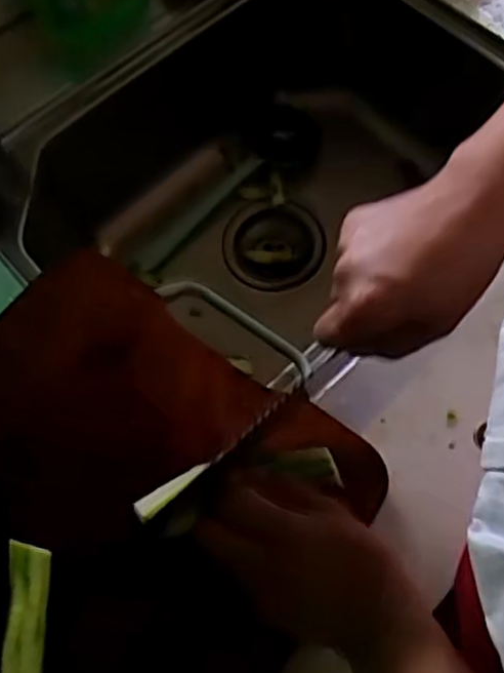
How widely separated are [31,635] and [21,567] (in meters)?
0.035

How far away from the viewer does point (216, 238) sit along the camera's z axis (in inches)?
28.66

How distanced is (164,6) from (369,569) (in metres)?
0.533

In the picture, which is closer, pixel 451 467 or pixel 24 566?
pixel 24 566

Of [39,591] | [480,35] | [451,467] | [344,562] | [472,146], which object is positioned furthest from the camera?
[480,35]

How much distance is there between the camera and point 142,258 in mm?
712

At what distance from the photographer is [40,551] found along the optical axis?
1.358 feet

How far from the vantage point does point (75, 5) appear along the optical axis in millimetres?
569

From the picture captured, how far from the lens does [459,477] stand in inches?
18.15

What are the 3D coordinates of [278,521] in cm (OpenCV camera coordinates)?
(1.4, 9.5, 36.9)

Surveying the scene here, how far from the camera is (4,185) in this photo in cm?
54.7

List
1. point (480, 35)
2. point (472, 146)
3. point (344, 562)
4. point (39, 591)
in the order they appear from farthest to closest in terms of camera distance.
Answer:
1. point (480, 35)
2. point (39, 591)
3. point (344, 562)
4. point (472, 146)

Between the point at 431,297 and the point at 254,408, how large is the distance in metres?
0.164

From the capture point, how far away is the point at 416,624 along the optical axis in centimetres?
36.4

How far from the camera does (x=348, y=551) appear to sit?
0.372 meters

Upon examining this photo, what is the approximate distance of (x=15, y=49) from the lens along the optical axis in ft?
2.031

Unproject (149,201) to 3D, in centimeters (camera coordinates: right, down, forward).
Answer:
(-11.2, -14.6, 72.7)

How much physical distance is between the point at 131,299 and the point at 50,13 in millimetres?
290

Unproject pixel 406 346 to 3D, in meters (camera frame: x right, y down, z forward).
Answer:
(0.081, 0.004, 0.360)

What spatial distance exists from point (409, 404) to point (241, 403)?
11.7 cm

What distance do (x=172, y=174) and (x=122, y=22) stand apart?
0.176m

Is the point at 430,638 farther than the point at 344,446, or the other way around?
the point at 344,446

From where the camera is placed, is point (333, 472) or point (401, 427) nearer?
point (333, 472)
